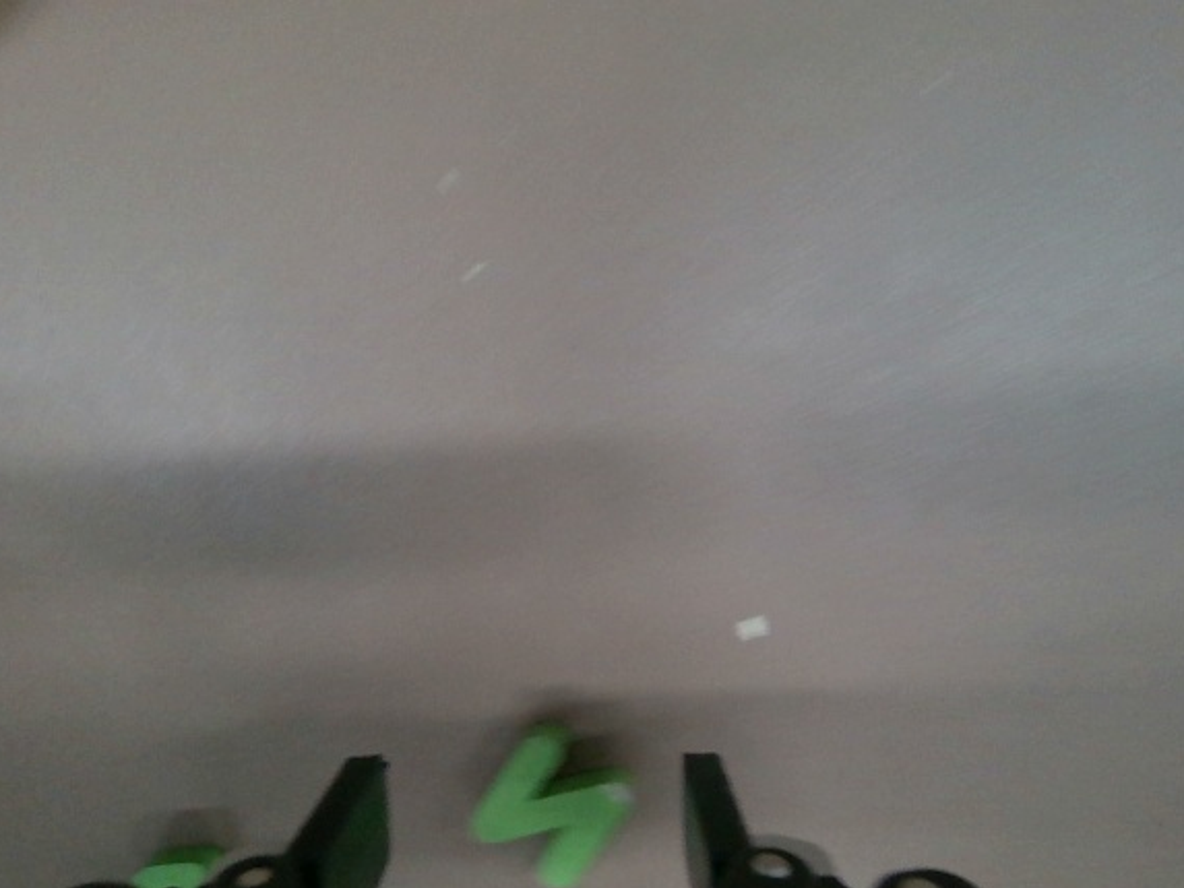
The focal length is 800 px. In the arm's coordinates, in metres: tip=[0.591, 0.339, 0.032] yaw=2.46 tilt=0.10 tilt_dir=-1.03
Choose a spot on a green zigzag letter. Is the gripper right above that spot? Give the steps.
Green zigzag letter: at (556, 808)
Spot straight below the gripper: (551, 733)
Gap right in the picture: about 0.001 m
Gap up in the picture: about -0.016 m
Picture right, in the arm's axes = (cos(yaw), sin(yaw)) = (cos(2.46), sin(2.46)) = (-0.777, 0.630)
Picture up, in the arm's axes = (-sin(yaw), cos(yaw)) = (-0.630, -0.777)
Move = gap right * picture right + gap up * picture up = 0.001 * (-0.777, 0.630) + (-0.016) * (-0.630, -0.777) = (0.009, 0.013) m
Goal = tip + move = (0.591, 0.339) + (0.009, 0.013) = (0.600, 0.352) m
Length of the move = sqrt(0.009^2 + 0.013^2) = 0.016 m
Lined up (within 0.02 m)? 0.016 < 0.02, so yes
